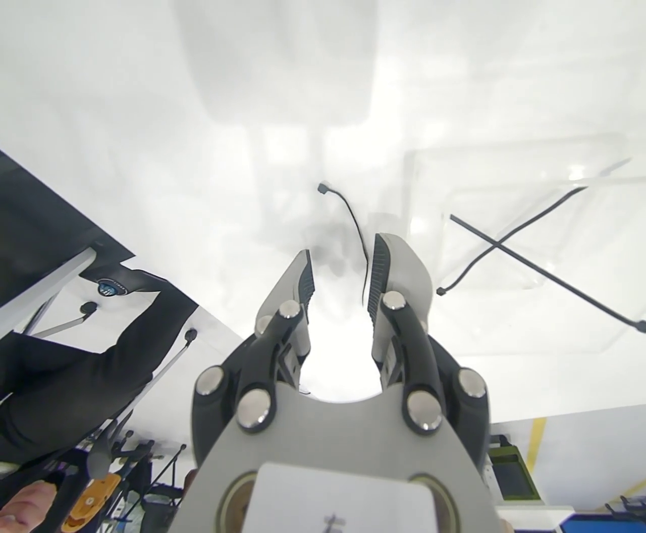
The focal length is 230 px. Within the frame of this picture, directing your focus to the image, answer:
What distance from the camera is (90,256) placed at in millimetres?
454

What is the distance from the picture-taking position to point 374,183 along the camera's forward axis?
11.1 centimetres

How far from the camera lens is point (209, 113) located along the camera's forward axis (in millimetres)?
94

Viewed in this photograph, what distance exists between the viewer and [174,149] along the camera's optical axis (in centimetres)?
10.3

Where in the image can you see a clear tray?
(504, 323)

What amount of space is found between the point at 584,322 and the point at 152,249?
11.88 inches

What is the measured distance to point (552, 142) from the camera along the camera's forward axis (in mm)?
97

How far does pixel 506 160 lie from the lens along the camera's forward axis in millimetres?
102

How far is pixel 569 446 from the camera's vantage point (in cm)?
217.5

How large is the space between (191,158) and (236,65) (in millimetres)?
45

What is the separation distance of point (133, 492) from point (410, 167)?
3864mm

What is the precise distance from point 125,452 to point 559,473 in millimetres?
4961

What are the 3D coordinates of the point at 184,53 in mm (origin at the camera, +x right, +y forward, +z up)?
(-59, 83, 72)

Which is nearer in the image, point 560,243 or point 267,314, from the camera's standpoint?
point 267,314

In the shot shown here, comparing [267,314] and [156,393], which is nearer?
[267,314]

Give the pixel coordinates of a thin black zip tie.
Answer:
(359,233)

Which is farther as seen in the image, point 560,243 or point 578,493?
point 578,493

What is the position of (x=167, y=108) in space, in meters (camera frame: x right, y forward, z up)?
(-0.073, 0.093, 0.059)

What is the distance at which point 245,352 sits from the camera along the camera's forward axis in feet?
0.259
